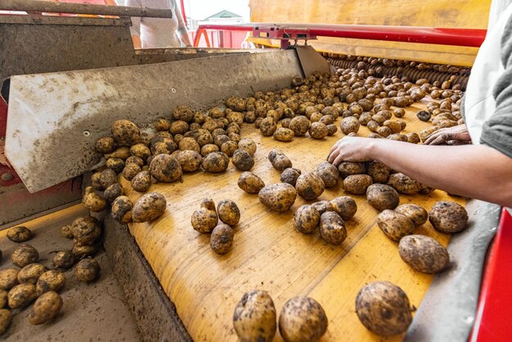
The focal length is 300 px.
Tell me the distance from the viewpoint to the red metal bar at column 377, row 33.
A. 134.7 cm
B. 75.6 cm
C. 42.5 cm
A
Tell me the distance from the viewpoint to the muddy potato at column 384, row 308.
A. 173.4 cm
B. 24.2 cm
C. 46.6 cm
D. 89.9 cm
C
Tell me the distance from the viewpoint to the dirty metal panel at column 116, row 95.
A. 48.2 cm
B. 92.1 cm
B
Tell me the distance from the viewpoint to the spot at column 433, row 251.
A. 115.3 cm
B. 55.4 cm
B
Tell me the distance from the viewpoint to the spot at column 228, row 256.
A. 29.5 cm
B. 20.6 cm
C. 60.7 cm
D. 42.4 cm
C
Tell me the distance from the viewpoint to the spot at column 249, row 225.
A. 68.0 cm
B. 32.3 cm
A
